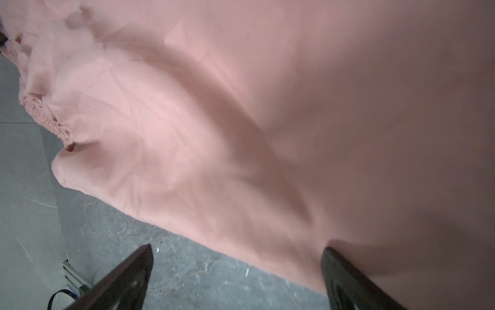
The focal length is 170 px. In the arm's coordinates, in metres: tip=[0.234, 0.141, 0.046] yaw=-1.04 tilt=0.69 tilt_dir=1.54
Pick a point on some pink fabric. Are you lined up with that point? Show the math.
Pink fabric: at (279, 129)
Spot straight below the gripper: (268, 223)
Gap right in the picture ~ 0.009 m
Gap up in the picture ~ 0.062 m
Picture right, in the arm's axes = (cos(yaw), sin(yaw)) = (cos(-1.04), sin(-1.04)) = (0.506, -0.862)
Picture up, in the arm's axes = (-sin(yaw), cos(yaw)) = (0.862, 0.506)
Move = gap right * picture right + gap up * picture up = 0.009 * (0.506, -0.862) + 0.062 * (0.862, 0.506) = (0.058, 0.024) m
Goal = tip + move = (0.234, 0.141) + (0.058, 0.024) = (0.292, 0.165) m
Distance to move = sqrt(0.058**2 + 0.024**2) = 0.063 m
Lined up (within 0.02 m)? 0.063 >= 0.02, so no
